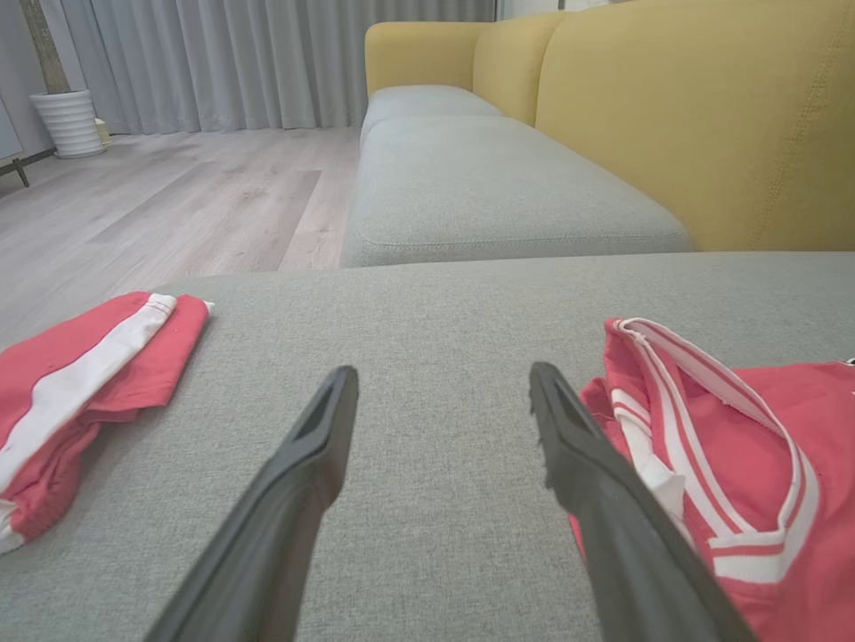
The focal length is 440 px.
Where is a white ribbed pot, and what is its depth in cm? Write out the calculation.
Pixel: (69, 121)
Endpoints: (47, 129), (94, 116)
Apparent size = √((94 - 47)² + (129 - 116)²) = 49 px
Physical size ≈ 28.1 cm
Depth = focal length · physical size / apparent size = 440 · 28.1 / 49 = 252.3 cm
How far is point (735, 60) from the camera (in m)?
0.642
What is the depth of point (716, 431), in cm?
22.8
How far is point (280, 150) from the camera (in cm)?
273.9
